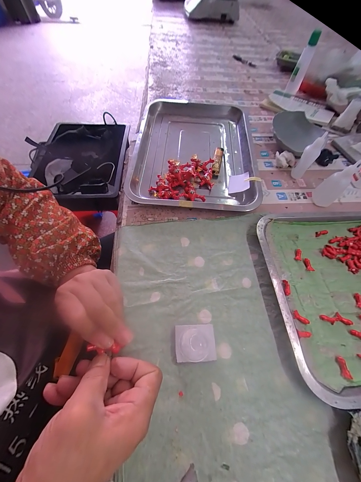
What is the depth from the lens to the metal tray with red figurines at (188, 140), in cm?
42.1
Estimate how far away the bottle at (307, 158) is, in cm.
36.9
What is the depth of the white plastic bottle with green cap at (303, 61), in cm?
53.8
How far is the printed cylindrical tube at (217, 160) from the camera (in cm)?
41.0
